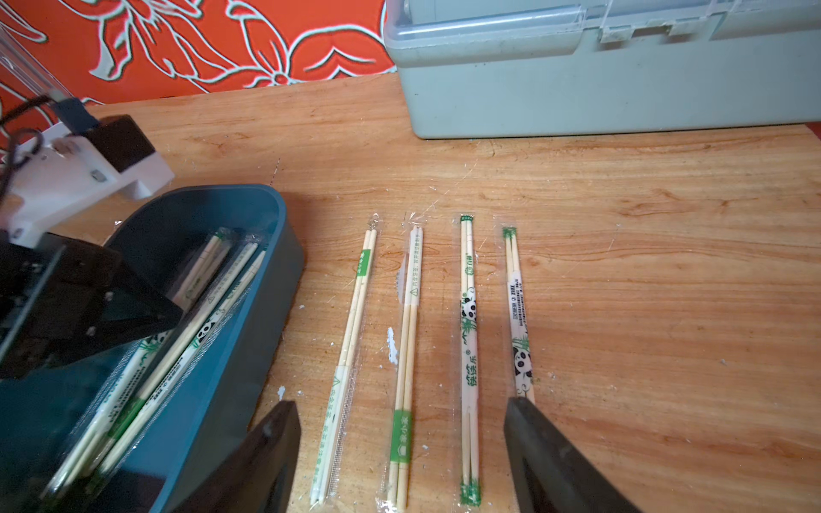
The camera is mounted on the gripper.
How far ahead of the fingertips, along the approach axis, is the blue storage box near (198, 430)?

~3.7 cm

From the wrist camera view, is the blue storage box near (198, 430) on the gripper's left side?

yes

